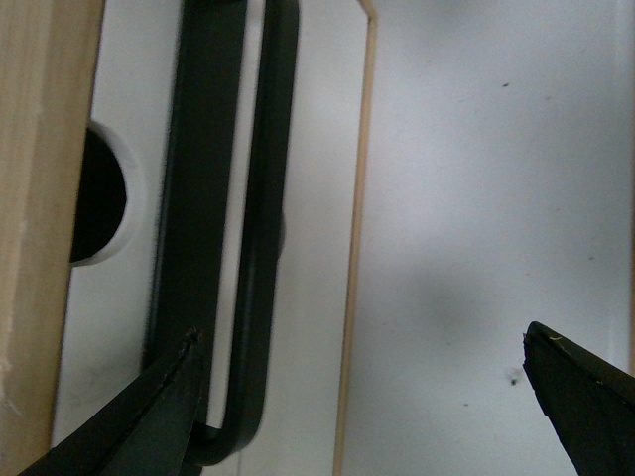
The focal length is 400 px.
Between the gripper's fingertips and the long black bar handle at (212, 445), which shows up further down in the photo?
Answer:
The long black bar handle at (212, 445).
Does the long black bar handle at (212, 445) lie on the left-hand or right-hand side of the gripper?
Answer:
Left.
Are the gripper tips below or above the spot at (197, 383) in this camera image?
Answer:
Above.
